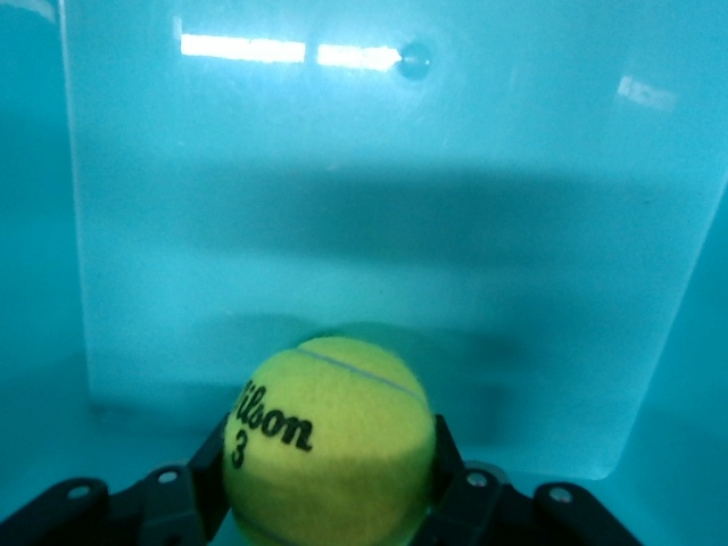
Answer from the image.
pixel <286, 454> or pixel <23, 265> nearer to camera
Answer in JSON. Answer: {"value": "pixel <286, 454>"}
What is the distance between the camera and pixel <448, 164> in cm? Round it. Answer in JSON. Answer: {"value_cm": 15}
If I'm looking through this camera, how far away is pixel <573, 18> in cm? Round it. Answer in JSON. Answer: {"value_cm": 13}
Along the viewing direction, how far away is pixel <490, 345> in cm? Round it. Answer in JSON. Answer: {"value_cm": 17}
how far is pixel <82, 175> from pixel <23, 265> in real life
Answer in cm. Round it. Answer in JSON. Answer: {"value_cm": 4}
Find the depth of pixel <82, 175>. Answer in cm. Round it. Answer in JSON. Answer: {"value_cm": 15}
